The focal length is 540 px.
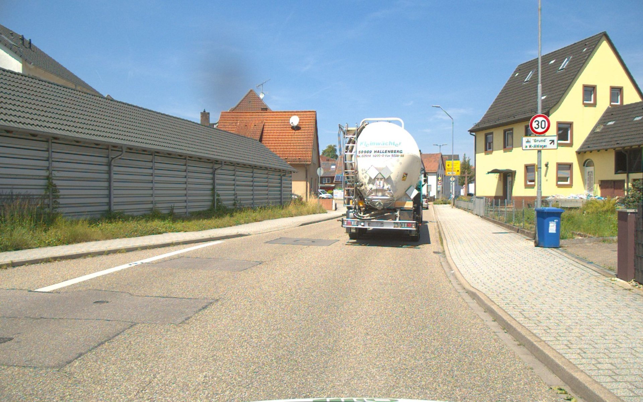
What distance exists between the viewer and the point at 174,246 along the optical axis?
1504 centimetres

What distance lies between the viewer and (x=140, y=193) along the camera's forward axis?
19.6 m

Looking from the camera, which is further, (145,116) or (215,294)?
(145,116)

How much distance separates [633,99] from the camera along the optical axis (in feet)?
132

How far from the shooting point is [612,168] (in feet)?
120

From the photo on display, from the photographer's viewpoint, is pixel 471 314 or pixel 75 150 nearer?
pixel 471 314

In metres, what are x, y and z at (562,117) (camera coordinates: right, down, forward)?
(16.93, -5.51, 38.90)

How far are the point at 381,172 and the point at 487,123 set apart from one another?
1303 inches

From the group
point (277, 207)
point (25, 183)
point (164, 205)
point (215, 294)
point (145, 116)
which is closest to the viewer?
point (215, 294)

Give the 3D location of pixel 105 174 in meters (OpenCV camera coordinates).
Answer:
(-7.18, -0.71, 17.57)

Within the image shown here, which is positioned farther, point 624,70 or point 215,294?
point 624,70

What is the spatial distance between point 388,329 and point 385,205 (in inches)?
405

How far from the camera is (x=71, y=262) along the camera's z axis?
37.8 feet

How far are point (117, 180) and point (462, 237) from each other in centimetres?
1210

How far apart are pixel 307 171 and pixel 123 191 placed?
31.0 metres

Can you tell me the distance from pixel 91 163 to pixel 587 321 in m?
15.0

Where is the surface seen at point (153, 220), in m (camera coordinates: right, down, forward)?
(-6.32, 0.80, 19.72)

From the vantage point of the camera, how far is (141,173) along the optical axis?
1964cm

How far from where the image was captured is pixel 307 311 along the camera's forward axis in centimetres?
733

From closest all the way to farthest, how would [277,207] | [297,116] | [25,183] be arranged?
[25,183]
[277,207]
[297,116]

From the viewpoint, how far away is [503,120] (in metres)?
43.8

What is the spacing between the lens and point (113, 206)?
17.8 m

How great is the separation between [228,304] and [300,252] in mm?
7194
